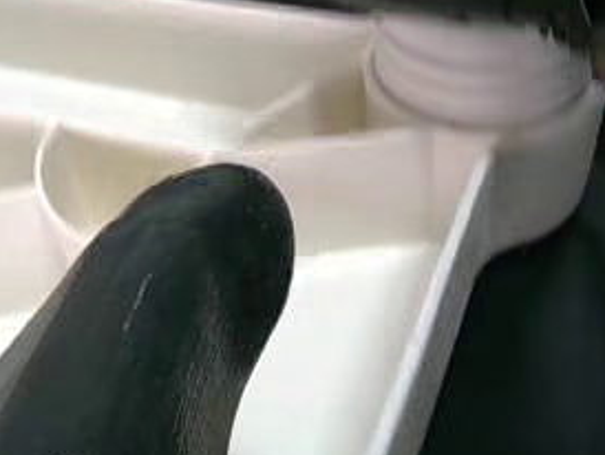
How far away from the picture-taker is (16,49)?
0.244 metres

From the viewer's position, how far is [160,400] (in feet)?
0.213

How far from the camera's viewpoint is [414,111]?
193mm

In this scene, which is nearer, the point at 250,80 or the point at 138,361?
the point at 138,361

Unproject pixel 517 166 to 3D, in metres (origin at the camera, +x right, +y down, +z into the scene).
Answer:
(0.048, -0.014, 0.196)

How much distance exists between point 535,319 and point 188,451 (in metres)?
0.150

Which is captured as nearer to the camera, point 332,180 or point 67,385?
point 67,385

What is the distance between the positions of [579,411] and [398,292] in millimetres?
47

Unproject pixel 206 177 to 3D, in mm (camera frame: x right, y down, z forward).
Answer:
(-10, -5, 96)

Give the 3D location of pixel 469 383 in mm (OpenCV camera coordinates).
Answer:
(36, 34, 194)

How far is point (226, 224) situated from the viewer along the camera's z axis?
8.7 centimetres

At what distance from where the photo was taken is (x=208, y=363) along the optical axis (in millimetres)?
75

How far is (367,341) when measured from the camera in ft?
0.599

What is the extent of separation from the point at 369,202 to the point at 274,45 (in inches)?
1.90

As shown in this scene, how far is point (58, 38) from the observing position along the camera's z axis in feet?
0.777

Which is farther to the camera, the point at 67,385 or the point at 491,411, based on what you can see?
the point at 491,411

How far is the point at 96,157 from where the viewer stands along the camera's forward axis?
0.204 m

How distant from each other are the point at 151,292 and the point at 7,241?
12.9 centimetres

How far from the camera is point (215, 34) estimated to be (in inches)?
8.64

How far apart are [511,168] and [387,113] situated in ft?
0.099
